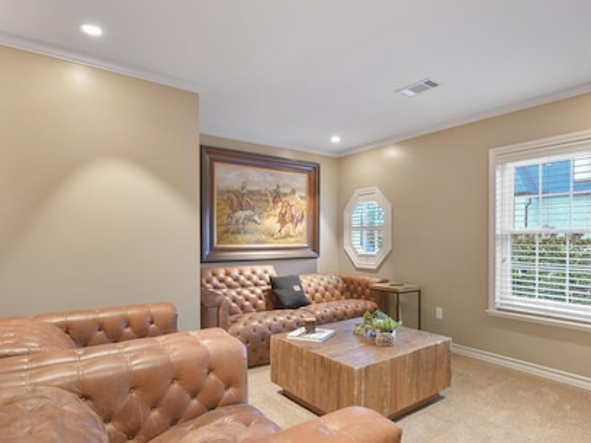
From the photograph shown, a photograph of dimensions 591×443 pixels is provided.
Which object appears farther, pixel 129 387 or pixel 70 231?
pixel 70 231

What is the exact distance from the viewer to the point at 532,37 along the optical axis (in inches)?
93.8

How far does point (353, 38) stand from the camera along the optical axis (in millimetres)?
2610

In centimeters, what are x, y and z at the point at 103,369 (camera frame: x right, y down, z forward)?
(-76, 61, 158)

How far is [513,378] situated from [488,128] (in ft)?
8.43

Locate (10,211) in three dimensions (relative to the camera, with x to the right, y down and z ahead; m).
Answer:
(-1.96, -0.05, 2.95)

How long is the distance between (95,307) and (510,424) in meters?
3.27

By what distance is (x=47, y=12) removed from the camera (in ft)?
8.68

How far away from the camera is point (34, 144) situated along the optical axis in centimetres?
304

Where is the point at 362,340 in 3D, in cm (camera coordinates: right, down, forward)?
(56, 98, 290)

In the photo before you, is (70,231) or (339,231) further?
(339,231)

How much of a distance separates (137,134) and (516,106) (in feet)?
11.6

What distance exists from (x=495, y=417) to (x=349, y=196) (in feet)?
12.5

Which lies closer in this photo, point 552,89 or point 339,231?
point 552,89

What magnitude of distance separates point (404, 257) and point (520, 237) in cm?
154

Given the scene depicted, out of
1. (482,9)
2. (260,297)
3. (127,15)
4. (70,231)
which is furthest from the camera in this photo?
(260,297)

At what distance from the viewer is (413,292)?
177 inches

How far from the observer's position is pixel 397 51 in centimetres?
273

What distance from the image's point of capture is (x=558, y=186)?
3189 mm

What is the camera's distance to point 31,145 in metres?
3.03

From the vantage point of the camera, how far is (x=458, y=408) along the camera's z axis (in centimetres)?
258

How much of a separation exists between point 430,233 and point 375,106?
1640 millimetres

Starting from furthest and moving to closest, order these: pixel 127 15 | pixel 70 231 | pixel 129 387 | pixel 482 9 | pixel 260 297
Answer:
1. pixel 260 297
2. pixel 70 231
3. pixel 127 15
4. pixel 482 9
5. pixel 129 387
